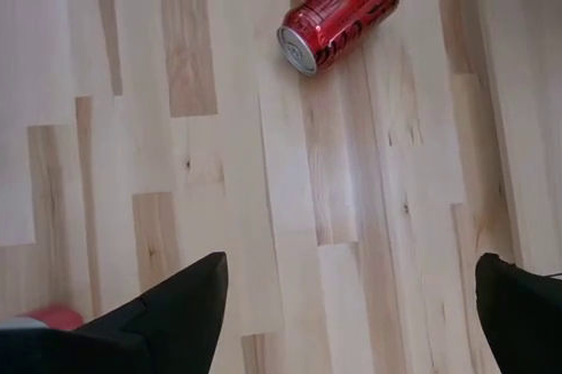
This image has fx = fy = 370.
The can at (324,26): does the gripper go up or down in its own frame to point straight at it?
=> up
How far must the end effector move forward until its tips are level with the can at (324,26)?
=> 28.0 cm
